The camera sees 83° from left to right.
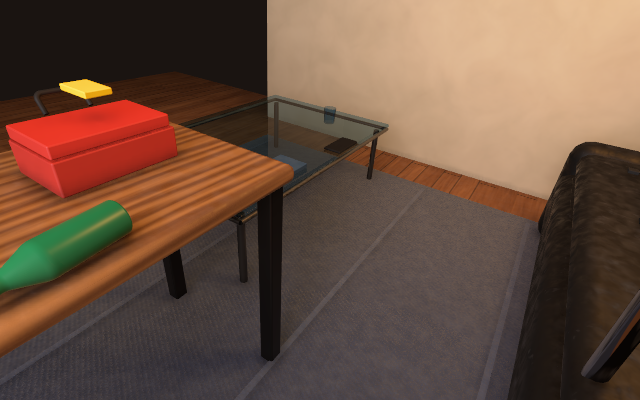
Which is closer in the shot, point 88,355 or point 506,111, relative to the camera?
point 88,355

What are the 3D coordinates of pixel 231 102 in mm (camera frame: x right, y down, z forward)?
(-949, -1045, 3900)

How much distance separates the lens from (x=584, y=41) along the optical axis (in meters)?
2.064

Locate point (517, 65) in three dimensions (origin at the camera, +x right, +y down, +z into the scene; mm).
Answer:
(1241, -845, 2286)

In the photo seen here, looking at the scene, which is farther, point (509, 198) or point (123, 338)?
point (509, 198)

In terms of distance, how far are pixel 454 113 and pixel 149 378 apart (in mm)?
2406

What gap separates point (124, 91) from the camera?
3.975 meters

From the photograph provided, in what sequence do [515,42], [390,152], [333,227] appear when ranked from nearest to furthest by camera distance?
1. [333,227]
2. [515,42]
3. [390,152]

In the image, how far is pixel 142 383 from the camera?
46.98 inches

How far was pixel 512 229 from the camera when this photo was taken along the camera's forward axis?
6.972ft

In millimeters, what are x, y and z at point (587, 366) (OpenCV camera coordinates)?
(534, 333, 727)

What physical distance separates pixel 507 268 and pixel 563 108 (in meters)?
1.151

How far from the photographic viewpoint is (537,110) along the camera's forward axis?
2325mm

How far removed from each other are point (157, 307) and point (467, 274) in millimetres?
1402

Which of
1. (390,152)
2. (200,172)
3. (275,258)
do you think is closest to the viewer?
(200,172)

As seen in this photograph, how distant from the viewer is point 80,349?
1.282 m

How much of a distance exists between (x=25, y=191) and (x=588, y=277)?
1374 mm

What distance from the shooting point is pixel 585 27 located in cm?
203.8

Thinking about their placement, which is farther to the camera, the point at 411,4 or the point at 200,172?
the point at 411,4

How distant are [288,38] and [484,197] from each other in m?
2.044

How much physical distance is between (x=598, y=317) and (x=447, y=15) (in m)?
2.138

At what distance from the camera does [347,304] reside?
1545mm

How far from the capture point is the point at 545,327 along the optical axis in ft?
3.304
